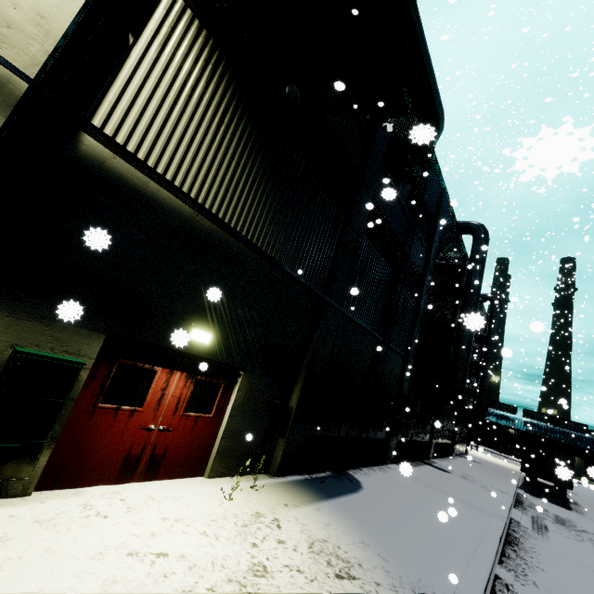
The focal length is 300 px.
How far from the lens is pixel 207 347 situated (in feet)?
19.6

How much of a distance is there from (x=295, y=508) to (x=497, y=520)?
27.5 ft

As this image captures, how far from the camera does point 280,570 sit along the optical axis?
416cm

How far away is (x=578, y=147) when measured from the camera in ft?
1.60

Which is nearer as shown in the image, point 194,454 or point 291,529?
point 291,529

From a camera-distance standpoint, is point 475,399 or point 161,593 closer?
point 161,593

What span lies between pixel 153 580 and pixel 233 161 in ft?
21.5

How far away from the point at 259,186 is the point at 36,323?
4.71 m

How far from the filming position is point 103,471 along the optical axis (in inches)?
189

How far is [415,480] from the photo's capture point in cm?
1218

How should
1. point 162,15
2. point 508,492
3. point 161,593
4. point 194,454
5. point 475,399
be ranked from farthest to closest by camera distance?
point 475,399 > point 508,492 > point 194,454 > point 162,15 > point 161,593

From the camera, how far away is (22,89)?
3.49 m

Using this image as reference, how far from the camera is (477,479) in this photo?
1741 cm

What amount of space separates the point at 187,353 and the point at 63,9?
516 centimetres

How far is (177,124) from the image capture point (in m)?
5.13

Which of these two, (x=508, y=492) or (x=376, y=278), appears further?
(x=508, y=492)

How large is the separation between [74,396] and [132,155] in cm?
363

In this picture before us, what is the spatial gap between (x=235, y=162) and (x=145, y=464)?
5985 mm

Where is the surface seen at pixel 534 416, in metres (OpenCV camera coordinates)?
(54.09, 27.21, 67.75)

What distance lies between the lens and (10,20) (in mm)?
3367

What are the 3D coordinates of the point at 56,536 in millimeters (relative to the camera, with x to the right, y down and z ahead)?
(-2830, 2819, 3490)

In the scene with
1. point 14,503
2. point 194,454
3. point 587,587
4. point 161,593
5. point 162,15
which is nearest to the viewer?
point 161,593

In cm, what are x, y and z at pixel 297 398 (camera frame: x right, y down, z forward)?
(1, 275, 805)
